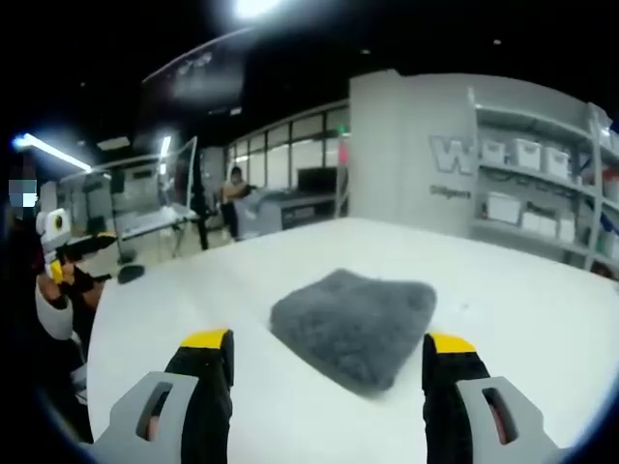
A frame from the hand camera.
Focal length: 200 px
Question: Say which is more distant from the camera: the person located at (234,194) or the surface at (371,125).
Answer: person located at (234,194)

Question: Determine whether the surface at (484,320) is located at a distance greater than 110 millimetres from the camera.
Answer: Yes.

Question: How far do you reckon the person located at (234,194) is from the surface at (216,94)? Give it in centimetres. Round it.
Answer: 257

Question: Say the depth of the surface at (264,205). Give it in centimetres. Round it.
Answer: 227

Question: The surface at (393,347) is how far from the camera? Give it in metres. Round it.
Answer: 0.19

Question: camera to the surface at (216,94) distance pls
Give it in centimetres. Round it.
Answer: 44

